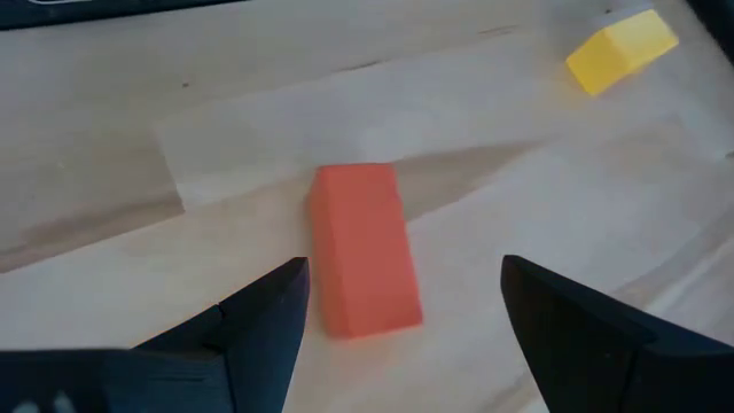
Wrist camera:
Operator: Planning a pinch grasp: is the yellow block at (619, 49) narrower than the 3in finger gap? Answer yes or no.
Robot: yes
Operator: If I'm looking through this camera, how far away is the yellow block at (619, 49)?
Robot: I'd say 0.223m.
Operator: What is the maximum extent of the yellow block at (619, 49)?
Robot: My estimate is 0.069m.
